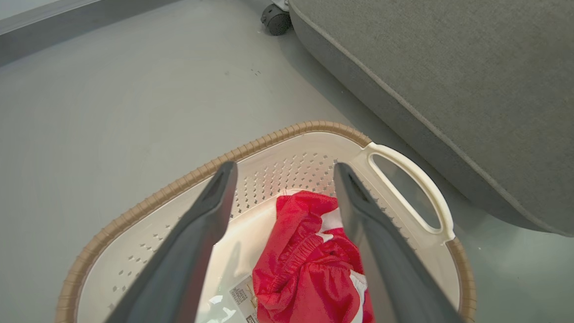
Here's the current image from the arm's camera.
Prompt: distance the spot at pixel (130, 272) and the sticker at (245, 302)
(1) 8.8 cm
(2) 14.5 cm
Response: (2) 14.5 cm

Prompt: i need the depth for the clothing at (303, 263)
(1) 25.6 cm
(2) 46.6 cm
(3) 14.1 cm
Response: (1) 25.6 cm

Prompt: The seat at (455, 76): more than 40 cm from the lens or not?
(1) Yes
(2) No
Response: (2) No

